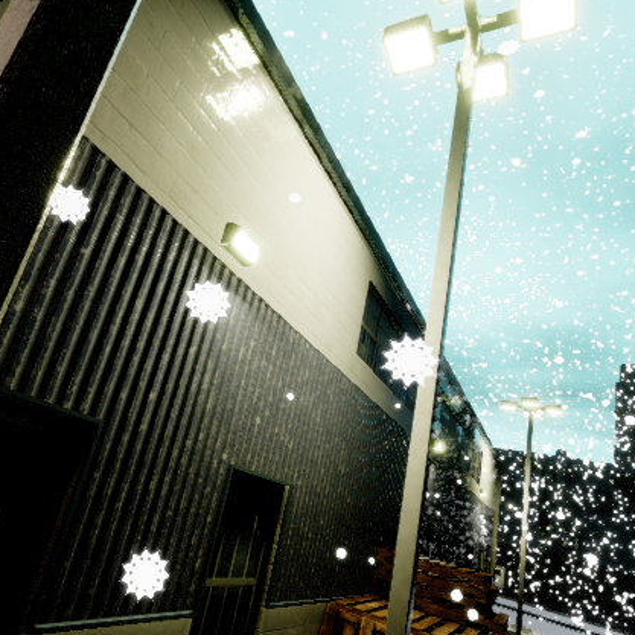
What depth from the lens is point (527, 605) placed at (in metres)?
44.3

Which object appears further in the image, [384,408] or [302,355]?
[384,408]

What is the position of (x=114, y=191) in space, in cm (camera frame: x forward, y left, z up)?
(386, 167, 103)

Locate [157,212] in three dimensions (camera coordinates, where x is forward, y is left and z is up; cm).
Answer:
(430, 146, 94)

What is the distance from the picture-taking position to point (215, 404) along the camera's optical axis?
508cm

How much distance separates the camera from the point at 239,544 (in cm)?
576

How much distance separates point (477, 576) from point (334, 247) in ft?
21.1

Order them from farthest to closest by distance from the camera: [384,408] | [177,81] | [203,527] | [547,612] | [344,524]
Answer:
[547,612]
[384,408]
[344,524]
[203,527]
[177,81]

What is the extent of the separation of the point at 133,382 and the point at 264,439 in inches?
92.1

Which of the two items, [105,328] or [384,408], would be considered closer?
[105,328]

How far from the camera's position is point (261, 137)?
19.2 feet

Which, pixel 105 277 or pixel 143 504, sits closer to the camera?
pixel 105 277

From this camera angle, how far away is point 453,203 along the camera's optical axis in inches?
240

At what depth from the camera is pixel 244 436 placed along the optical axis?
18.3 feet

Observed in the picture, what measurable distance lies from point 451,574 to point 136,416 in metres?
8.38

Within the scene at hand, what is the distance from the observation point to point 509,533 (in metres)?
58.9

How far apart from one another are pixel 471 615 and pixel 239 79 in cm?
903

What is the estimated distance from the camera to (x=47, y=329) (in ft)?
10.8

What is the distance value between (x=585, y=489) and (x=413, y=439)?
208ft

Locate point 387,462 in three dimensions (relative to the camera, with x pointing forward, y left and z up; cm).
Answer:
(1037, -142, -305)

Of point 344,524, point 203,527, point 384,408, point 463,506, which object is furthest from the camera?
point 463,506

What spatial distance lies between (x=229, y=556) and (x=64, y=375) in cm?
331

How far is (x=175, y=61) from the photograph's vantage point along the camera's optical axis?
4.51 metres
